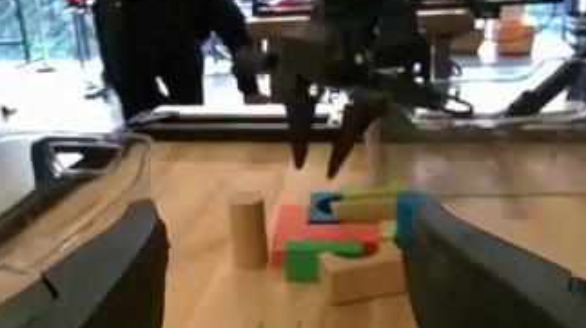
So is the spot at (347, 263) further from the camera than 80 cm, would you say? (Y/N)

N

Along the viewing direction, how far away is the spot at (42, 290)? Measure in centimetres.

6.8 cm

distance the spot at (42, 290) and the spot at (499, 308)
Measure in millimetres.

56 mm

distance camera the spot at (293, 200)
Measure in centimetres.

62.9 cm

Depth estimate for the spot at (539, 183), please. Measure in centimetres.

59.8 cm

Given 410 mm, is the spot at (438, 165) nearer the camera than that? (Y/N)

N

